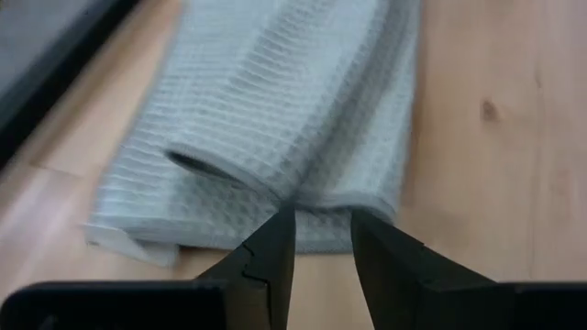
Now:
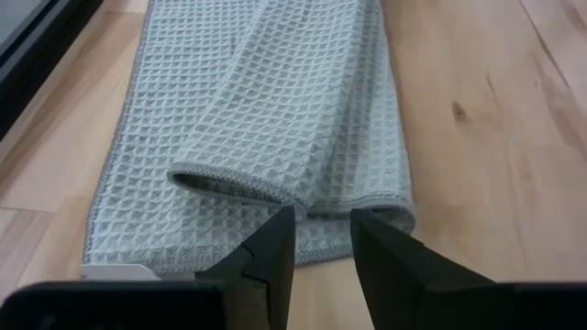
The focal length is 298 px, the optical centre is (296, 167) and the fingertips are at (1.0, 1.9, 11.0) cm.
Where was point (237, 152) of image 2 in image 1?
[225, 137]
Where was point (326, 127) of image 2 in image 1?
[316, 118]
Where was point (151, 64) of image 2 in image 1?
[181, 51]
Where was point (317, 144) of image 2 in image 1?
[303, 135]
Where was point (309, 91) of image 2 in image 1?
[311, 80]
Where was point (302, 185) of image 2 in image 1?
[276, 174]
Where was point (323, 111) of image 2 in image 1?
[319, 101]
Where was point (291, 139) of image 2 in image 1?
[279, 128]
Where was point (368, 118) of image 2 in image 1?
[373, 112]
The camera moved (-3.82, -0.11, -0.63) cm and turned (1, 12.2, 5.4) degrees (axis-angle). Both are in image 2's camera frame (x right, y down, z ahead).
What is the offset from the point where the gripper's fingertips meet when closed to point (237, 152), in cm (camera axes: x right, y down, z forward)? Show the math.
Match in image 1: (225, 137)
Lens distortion: small
Corrected for the turn = (225, 137) rotated by (-1, -12.2, -5.4) degrees = (151, 151)
Shift in x = 151 − 237 = -86 px
Pixels from centre = 151 − 296 = -145 px
Depth = (focal length × move right − pixels from centre × move ahead) / shift = (298 × (-3.82) − (-145) × (-0.63)) / (-86) = (-1138.36 − 91.35) / (-86) = -1229.71 / (-86) = 14.3 cm
Right of the camera = (x − centre x) × depth / focal length = (237 − 296) × 14.3 / 298 = -2.8 cm
Down from the camera = (y − centre y) × depth / focal length = (152 − 167) × 14.3 / 298 = -0.7 cm
Offset = (right, down, depth) − fingertips = (-2.8, -0.7, 14.3) − (1.0, 1.9, 11.0) = (-3.8, -2.6, 3.3) cm
Between the fingers? no
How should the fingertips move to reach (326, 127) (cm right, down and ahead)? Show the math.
Match in image 1: (316, 118)
Lens distortion: small
Corrected for the turn = (316, 118) rotated by (-1, -12.2, -5.4) degrees = (248, 124)
Shift in x = 248 − 326 = -78 px
Pixels from centre = 248 − 296 = -48 px
Depth = (focal length × move right − pixels from centre × move ahead) / shift = (298 × (-3.82) − (-48) × (-0.63)) / (-78) = (-1138.36 − 30.24) / (-78) = -1168.6 / (-78) = 15.0 cm
Right of the camera = (x − centre x) × depth / focal length = (326 − 296) × 15.0 / 298 = 1.5 cm
Down from the camera = (y − centre y) × depth / focal length = (127 − 167) × 15.0 / 298 = -2.0 cm
Offset = (right, down, depth) − fingertips = (1.5, -2.0, 15.0) − (1.0, 1.9, 11.0) = (0.5, -3.9, 4.0) cm
Between the fingers? no
